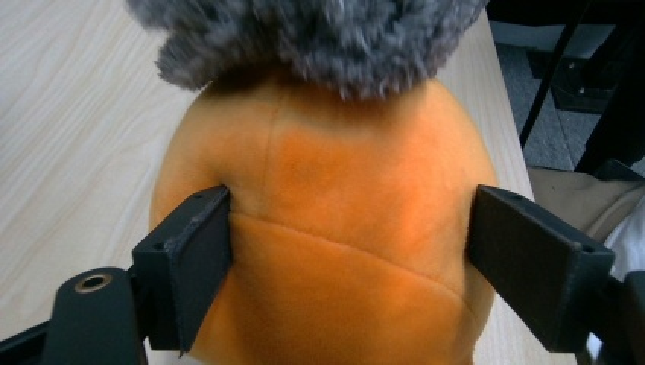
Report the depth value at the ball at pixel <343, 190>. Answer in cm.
Looks like 8.0 cm.

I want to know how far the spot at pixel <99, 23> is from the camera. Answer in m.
Maybe 0.297 m.

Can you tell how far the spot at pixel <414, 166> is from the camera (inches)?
Approximately 3.3 in.

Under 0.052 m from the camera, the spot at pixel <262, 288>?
no

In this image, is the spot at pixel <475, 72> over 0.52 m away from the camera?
no

